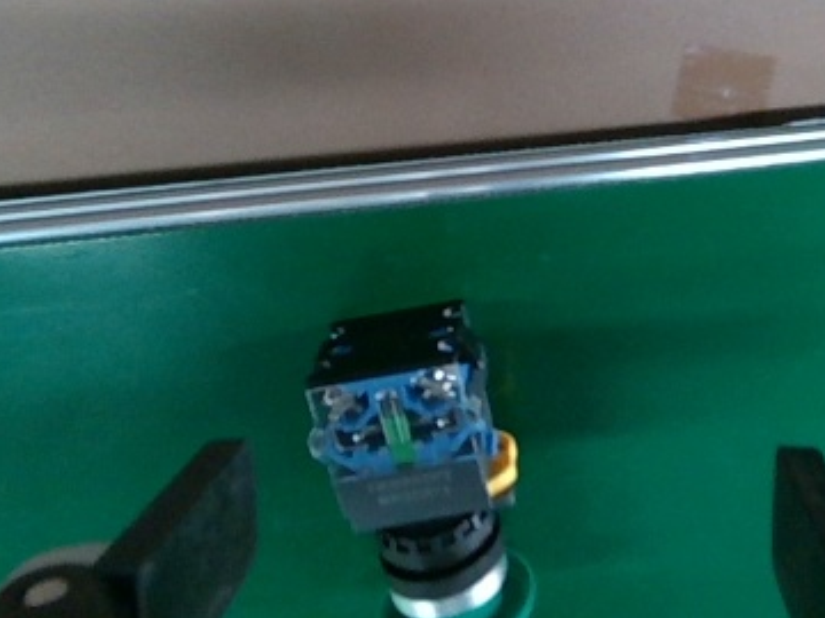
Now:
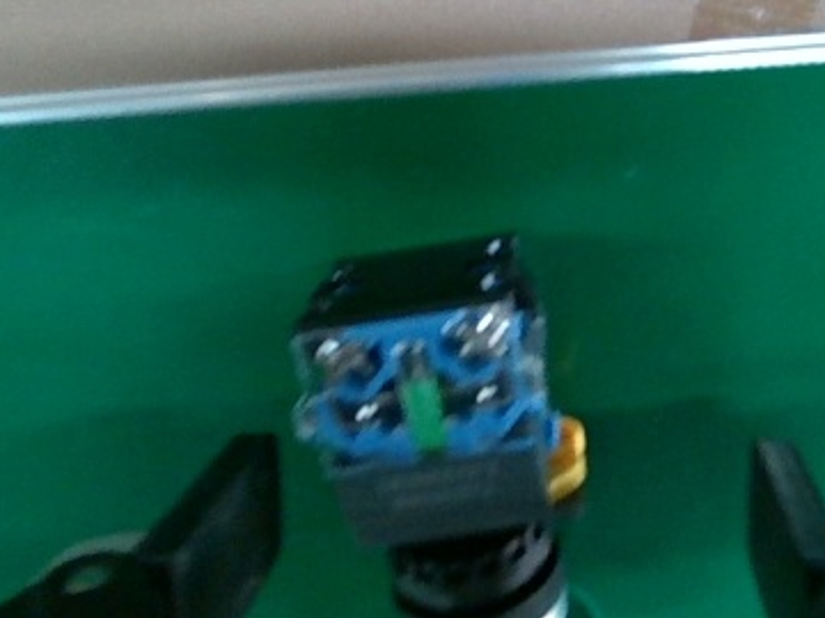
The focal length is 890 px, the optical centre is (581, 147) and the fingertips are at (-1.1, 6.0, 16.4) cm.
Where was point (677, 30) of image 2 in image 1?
[661, 106]
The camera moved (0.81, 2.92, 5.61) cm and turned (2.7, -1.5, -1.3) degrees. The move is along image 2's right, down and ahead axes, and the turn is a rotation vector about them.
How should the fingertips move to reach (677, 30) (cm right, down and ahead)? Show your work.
Same point in image 1: (661, 106)
Lens distortion: small
Corrected for the turn = (661, 106) rotated by (-2.7, 1.5, 1.3) degrees = (685, 150)
Shift in y = 150 - 30 = 120 px
Pixels from centre = 150 - 147 = 3 px
Depth = (focal length × move down - pixels from centre × move ahead) / shift = (890 × 2.92 - 3 × 5.61) / 120 = (2598.8 - 16.83) / 120 = 2581.97 / 120 = 21.5 cm
Right of the camera = (x - centre x) × depth / focal length = (677 - 581) × 21.5 / 890 = 2.3 cm
Down from the camera = (y - centre y) × depth / focal length = (30 - 147) × 21.5 / 890 = -2.8 cm
Offset = (right, down, depth) - fingertips = (2.3, -2.8, 21.5) - (-1.1, 6.0, 16.4) = (3.4, -8.8, 5.1) cm
Is that point where the fingertips would close? no
